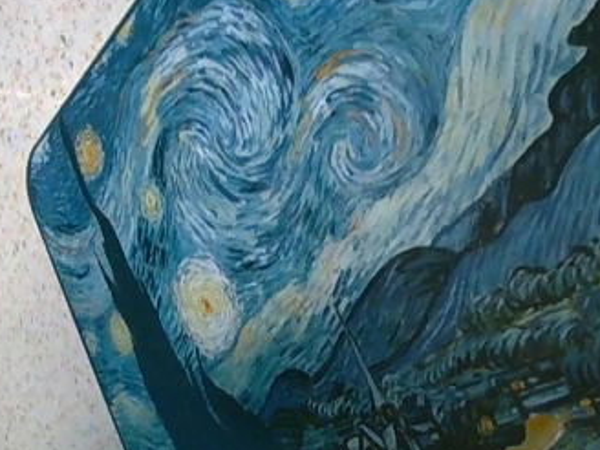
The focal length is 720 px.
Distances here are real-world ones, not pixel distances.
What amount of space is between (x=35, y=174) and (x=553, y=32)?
16.0 centimetres

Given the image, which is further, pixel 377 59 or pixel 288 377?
pixel 288 377

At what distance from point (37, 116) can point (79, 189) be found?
19.1 cm

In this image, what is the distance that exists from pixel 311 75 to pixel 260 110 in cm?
1.5

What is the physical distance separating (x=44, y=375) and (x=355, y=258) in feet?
1.072

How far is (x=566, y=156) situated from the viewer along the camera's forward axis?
101 mm

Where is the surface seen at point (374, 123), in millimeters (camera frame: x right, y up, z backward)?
(13, 17, -126)

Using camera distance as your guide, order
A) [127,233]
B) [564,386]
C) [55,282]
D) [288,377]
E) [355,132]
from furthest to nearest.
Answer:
[55,282] → [127,233] → [288,377] → [355,132] → [564,386]

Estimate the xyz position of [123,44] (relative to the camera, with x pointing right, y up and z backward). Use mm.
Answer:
(-39, 41, -177)

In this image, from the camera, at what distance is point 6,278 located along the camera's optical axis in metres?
0.429

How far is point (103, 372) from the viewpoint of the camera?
0.678 ft

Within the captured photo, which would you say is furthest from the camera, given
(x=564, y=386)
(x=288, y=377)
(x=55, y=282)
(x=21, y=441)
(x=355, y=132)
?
(x=21, y=441)

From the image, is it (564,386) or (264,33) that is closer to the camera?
(564,386)

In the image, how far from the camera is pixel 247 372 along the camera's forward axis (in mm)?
160

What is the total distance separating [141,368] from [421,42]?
0.382ft

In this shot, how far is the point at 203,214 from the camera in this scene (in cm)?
16.4

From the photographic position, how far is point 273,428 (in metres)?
0.155

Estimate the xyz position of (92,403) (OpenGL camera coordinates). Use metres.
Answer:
(-0.105, -0.092, -0.377)

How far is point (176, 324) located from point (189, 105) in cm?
5.2

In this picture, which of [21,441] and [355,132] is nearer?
[355,132]

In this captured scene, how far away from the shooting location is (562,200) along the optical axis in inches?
4.02

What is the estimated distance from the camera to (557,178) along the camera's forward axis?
0.102 m

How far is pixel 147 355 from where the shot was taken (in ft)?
0.620
